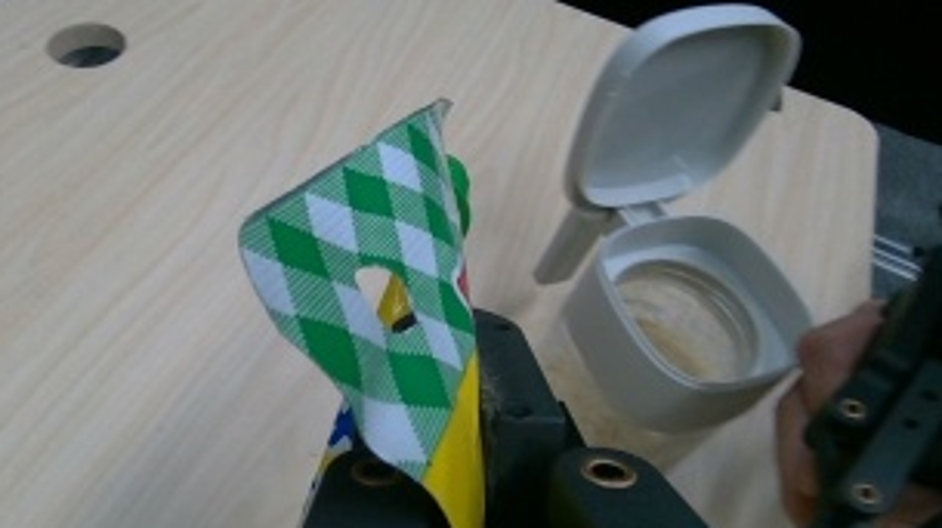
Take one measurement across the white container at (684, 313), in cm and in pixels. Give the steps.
Real span ≈ 14.1 cm
Edges: (662, 16), (676, 429)
Apparent span = √((676 − 662)² + (429 − 16)²) = 413 px
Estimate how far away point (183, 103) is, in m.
0.423
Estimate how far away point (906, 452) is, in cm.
16.1
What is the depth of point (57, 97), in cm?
41.4
